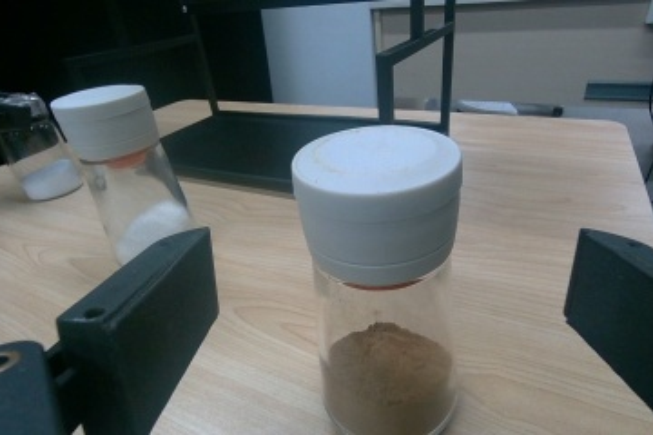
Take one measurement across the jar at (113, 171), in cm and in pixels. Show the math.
True size ≈ 5.9 cm
Edge pixels: (87, 183), (161, 150)
Size in the image = √((161 - 87)² + (183 - 150)²) = 81 px
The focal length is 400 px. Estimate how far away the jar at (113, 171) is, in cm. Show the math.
Depth = focal length × true size / size in the image = 400 × 5.9 / 81 = 29.1 cm
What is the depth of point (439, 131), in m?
0.57
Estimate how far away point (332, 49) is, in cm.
183.7
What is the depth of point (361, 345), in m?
0.16
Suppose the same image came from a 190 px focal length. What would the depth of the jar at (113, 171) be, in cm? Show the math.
Depth = focal length × true size / size in the image = 190 × 5.9 / 81 = 13.8 cm
